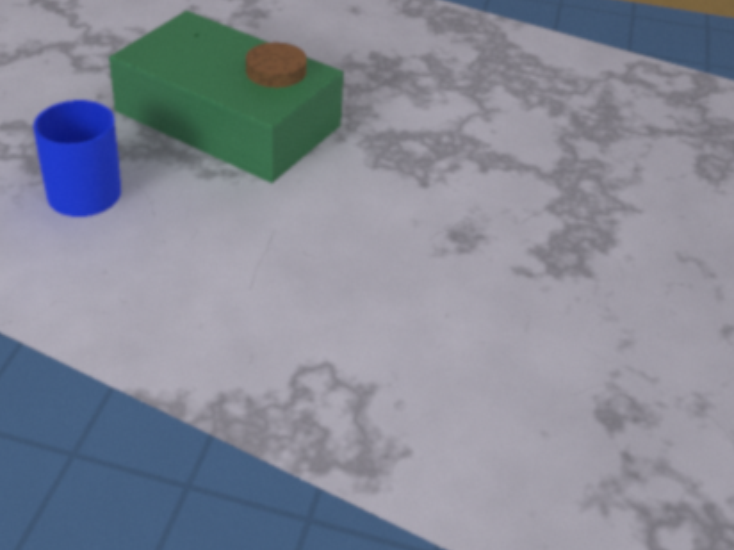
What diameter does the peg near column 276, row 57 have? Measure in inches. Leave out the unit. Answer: 1.5
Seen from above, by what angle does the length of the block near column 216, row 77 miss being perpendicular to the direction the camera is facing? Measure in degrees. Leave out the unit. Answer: 32
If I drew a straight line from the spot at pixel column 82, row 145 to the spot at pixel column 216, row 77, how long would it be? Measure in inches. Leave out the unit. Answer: 4.2
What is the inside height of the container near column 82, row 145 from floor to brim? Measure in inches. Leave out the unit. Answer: 1.7
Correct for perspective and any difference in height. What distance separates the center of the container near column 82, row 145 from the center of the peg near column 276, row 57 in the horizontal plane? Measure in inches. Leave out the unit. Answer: 5.2
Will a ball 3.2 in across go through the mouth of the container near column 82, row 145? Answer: No.
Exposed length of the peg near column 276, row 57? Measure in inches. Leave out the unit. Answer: 0.4
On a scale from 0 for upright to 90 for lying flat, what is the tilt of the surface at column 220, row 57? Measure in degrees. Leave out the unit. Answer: 90
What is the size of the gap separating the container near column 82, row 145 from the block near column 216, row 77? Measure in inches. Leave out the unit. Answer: 2.0
